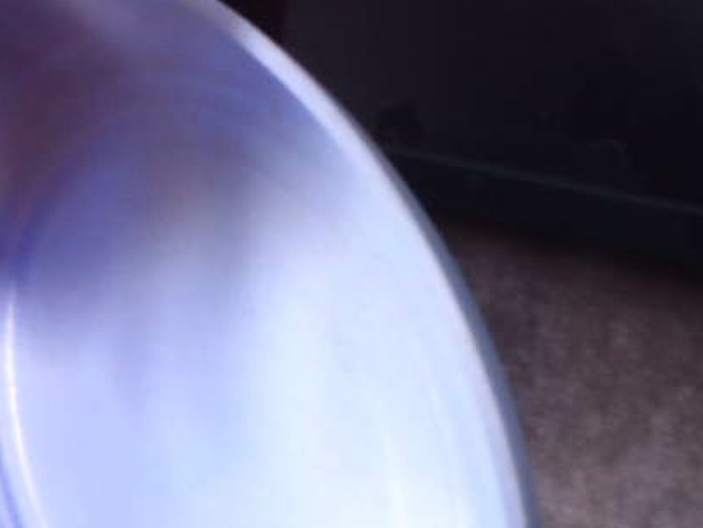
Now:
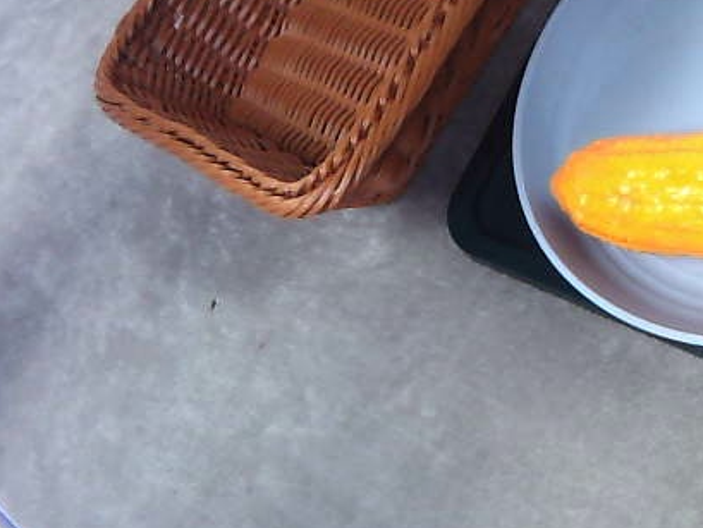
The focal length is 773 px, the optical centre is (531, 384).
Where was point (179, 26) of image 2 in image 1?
out of view
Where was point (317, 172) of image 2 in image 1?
out of view
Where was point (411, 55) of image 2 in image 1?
out of view
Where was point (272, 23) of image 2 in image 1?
out of view
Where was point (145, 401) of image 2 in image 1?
out of view
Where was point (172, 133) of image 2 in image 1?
out of view
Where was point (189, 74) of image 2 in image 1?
out of view
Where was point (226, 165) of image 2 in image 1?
out of view
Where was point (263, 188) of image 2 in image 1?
out of view
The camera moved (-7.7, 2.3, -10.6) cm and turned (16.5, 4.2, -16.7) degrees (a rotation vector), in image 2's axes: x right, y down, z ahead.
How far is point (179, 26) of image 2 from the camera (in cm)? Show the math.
In image 1: out of view, so can't triangulate
Depth by eye ≈ 39.2 cm
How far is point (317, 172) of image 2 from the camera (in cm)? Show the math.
In image 1: out of view, so can't triangulate
Depth by eye ≈ 30.1 cm
